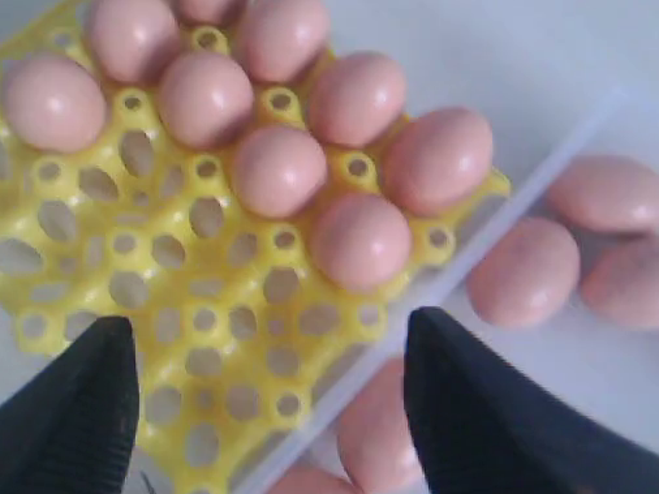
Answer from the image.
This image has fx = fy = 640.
### To grasp the tray egg located at (276, 170), what opening width is needed (centimeters)?
3.7

### How wide does the hand have to open to take the box egg located at (524, 271) (centimeters)?
3.6

### Give me a length estimate for the box egg located at (524, 271). (in centimeters)
5.4

